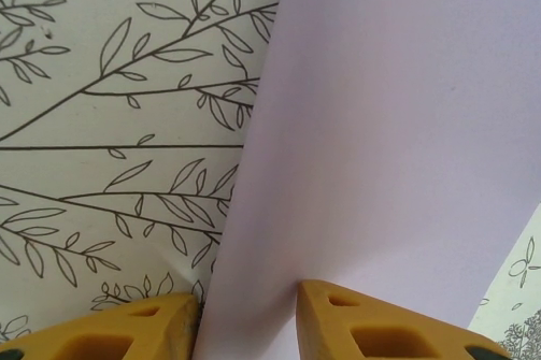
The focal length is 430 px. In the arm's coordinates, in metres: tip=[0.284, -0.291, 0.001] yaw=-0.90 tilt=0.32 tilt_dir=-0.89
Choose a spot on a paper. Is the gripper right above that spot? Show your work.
Paper: pixel (414, 126)
Spot straight below the gripper: (240, 302)
Gap right in the image ≈ 0.038 m
Gap up in the image ≈ 0.038 m
Image right, in the arm's axes = (cos(yaw), sin(yaw)) = (cos(-0.90), sin(-0.90)) = (0.622, -0.783)
Image up, in the arm's axes = (-sin(yaw), cos(yaw)) = (0.783, 0.622)
Move = gap right · image right + gap up · image up = 0.038 · (0.622, -0.783) + 0.038 · (0.783, 0.622) = (0.053, -0.006) m
New position = tip + move = (0.284, -0.291) + (0.053, -0.006) = (0.337, -0.297) m
Length of the move = √(0.053² + (-0.006)²) = 0.053 m
Lined up (within 0.02 m)? 0.053 ≥ 0.02, so no
